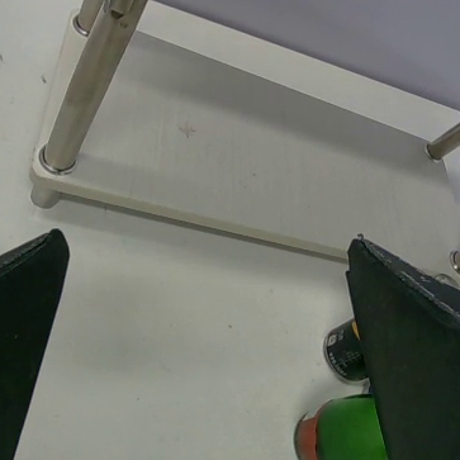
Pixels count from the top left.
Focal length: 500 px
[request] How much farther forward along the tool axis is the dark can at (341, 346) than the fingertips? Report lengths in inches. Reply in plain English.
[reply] The remaining forward travel before the fingers are even with the dark can at (341, 346) is 4.3 inches.
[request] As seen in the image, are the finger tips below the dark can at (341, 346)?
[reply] No.
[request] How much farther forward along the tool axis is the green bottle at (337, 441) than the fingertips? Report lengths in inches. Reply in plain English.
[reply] The remaining forward travel before the fingers are even with the green bottle at (337, 441) is 0.6 inches.
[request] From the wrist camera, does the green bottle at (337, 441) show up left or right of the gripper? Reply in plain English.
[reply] From the hand's current position, the green bottle at (337, 441) is to the right.
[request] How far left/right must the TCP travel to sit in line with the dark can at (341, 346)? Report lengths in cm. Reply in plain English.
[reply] Lining my fingers up with the dark can at (341, 346) takes a sideways move of 11.9 centimetres right.
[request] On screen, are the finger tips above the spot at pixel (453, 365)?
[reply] Yes.
